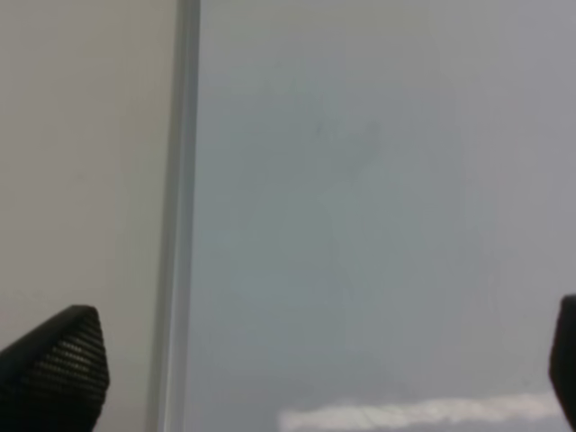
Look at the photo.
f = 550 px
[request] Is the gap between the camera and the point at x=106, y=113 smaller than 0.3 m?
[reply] no
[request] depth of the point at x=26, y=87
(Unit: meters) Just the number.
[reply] 0.519
